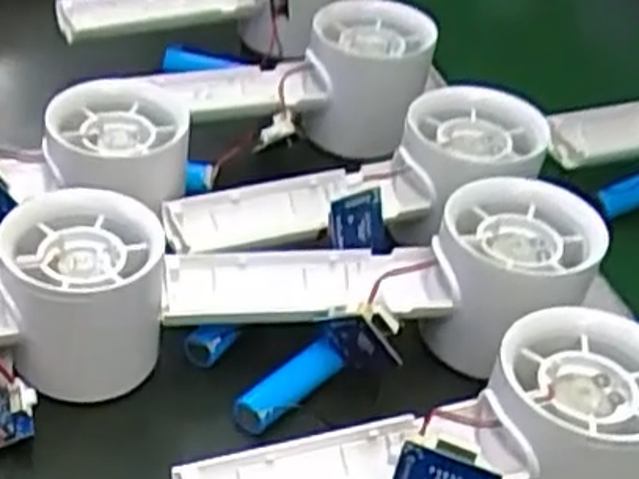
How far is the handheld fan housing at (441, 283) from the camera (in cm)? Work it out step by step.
Edge pixels: (167, 325), (603, 222)
Real span ~ 16.6 cm
Span in the image = sqrt((603 - 167)**2 + (325 - 222)**2) = 448 px
Focal length ~ 980 px
Depth = focal length * real span / span in the image = 980 * 16.6 / 448 = 36.3 cm
